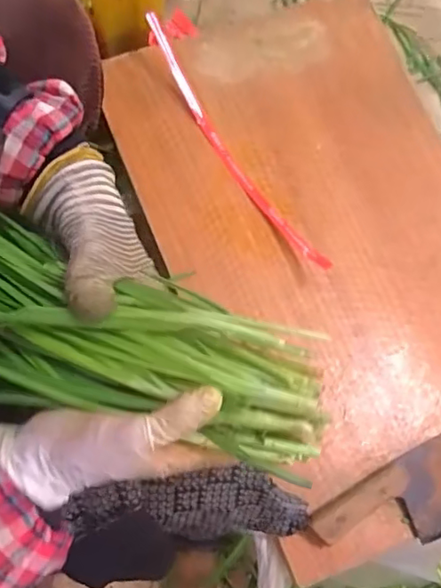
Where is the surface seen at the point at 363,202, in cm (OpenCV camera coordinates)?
(15.8, -9.4, 65.7)

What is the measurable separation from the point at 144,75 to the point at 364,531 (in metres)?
0.56

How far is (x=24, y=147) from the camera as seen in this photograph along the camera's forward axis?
351mm

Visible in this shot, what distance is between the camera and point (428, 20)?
3.934 ft

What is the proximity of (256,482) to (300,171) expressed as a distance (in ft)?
1.21

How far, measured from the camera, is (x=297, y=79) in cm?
69.6

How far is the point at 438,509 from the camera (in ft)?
1.74

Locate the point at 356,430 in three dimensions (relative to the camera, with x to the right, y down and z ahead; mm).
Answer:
(140, 144, 563)

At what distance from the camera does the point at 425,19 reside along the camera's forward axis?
1200 mm

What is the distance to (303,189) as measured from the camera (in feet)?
2.16

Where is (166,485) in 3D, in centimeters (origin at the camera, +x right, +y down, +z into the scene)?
(-4.2, 15.0, 41.2)

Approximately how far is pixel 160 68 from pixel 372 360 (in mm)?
411

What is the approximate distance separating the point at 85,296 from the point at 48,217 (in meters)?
0.08

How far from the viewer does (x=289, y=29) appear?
73.6cm

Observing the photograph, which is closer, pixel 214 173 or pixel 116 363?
pixel 116 363

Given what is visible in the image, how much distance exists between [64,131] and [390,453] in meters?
0.42

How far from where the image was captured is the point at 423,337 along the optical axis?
0.61m

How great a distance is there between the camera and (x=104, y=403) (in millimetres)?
324

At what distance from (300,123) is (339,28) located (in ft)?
0.45
